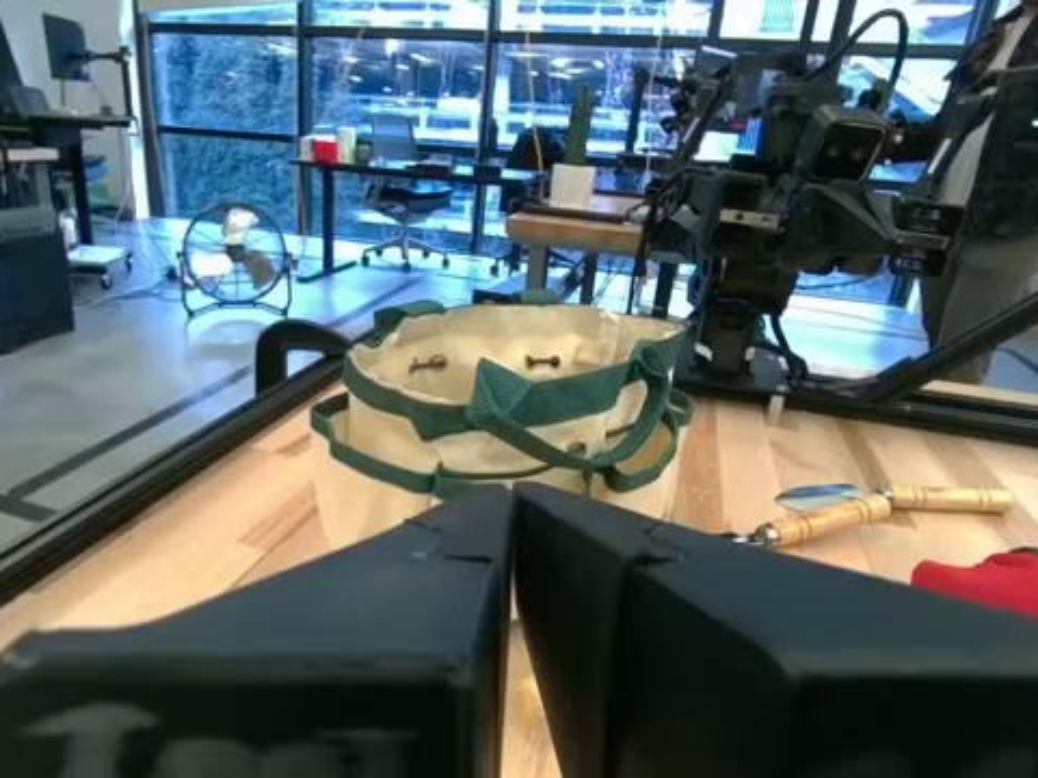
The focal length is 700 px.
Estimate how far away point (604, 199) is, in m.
2.340
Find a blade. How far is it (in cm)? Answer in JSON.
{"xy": [805, 498], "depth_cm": 51.7}
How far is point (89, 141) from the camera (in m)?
4.479
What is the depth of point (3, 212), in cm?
316.0
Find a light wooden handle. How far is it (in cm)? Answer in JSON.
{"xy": [911, 498], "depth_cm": 50.7}
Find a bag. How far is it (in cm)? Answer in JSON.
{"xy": [502, 392], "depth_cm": 28.3}
